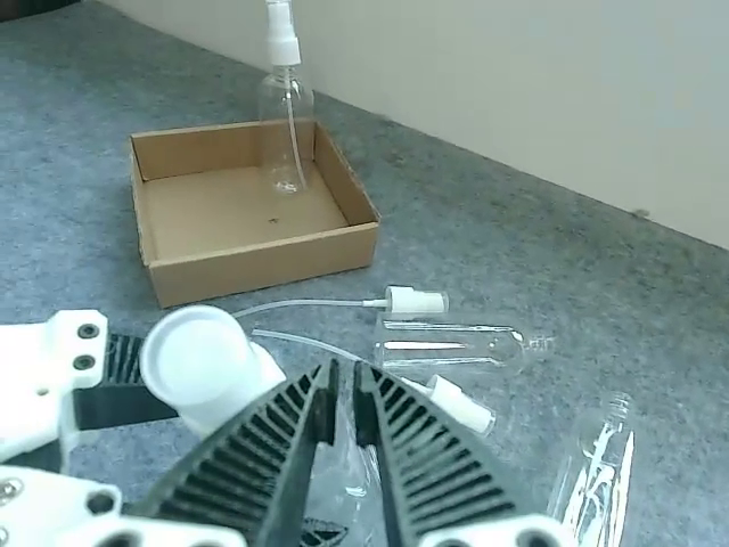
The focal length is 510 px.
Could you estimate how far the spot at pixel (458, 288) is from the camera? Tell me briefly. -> 38.4 cm.
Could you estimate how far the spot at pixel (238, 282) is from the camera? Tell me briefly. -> 34.7 cm.
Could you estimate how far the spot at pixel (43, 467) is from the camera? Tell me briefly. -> 12.0 cm.
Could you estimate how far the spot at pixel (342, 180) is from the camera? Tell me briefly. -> 41.8 cm.
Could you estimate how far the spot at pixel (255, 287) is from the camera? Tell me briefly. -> 35.9 cm.
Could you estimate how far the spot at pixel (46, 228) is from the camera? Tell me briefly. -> 38.1 cm.
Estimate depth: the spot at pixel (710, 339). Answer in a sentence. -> The spot at pixel (710, 339) sits about 37.6 cm away.
